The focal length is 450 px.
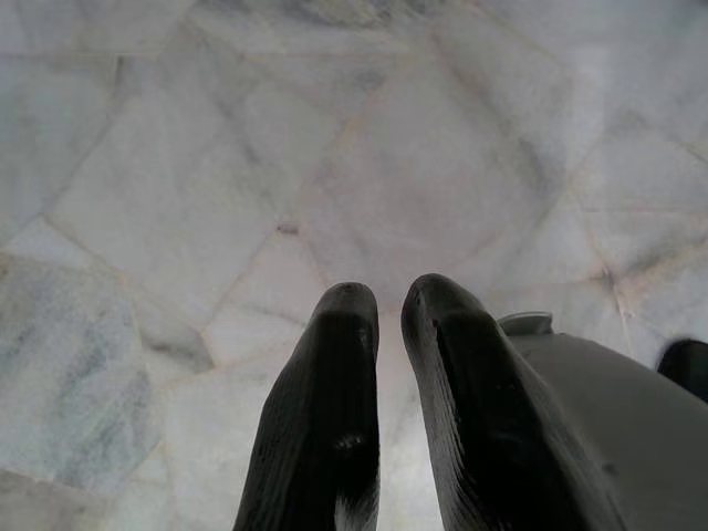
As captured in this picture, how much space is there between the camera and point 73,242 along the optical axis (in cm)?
70.5

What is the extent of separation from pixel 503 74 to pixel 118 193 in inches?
24.31

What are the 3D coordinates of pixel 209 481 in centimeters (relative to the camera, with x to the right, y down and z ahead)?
(-22.9, 31.9, 67.4)

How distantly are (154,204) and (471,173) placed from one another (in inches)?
19.15

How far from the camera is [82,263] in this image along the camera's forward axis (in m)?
0.702

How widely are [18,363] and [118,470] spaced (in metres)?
0.237

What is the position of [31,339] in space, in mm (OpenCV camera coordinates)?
(-524, 108, 706)

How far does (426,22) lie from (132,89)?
0.480 metres

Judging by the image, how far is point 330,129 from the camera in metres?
0.670

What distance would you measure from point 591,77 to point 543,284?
31.0 centimetres

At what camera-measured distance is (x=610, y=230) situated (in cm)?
63.3

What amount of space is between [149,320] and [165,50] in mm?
433

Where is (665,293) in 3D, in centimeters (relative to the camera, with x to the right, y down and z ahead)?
(42.5, 3.2, 62.4)

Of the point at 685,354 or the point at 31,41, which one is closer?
the point at 685,354

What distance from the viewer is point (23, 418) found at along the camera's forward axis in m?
0.703

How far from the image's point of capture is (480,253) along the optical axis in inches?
25.37

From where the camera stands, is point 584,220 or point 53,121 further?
point 53,121

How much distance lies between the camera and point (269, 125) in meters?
0.678

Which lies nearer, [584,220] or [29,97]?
[584,220]

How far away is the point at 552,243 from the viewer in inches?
25.10

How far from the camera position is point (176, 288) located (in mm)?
685
